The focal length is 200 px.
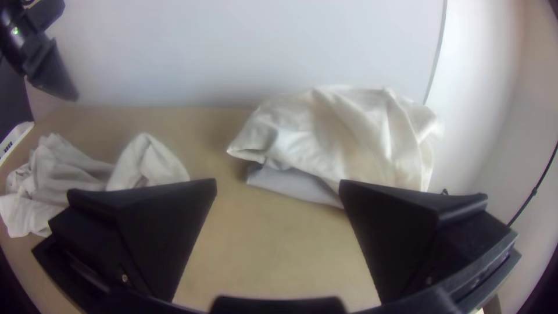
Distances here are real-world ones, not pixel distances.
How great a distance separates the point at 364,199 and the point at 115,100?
0.84 meters

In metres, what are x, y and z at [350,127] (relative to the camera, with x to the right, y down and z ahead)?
(0.079, -0.007, 0.215)

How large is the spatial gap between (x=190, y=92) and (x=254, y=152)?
17.28 inches

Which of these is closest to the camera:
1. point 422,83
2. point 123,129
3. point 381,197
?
point 381,197

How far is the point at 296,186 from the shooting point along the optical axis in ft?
0.83

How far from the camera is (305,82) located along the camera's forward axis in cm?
59.0

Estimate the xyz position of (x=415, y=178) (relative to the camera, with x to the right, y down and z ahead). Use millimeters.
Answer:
(130, 44, 155)

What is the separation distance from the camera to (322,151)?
227 millimetres

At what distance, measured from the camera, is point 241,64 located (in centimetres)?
55.5

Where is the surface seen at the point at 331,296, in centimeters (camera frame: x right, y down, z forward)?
(5.2, 16.7, 14.7)

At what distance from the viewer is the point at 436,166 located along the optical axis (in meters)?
0.82

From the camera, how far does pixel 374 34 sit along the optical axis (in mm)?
506

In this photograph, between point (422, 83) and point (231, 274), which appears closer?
point (231, 274)

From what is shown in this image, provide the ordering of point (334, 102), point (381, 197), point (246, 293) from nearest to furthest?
point (381, 197) < point (246, 293) < point (334, 102)

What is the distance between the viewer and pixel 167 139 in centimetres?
35.6

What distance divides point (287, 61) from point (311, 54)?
7.5 centimetres

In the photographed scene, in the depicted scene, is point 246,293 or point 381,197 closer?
point 381,197

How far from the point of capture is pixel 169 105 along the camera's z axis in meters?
0.61

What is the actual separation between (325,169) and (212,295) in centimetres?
18.3

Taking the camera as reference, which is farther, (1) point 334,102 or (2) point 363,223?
(1) point 334,102

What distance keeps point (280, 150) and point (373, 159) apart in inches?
4.20

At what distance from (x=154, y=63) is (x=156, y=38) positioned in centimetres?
8.1

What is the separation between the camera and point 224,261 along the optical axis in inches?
6.93
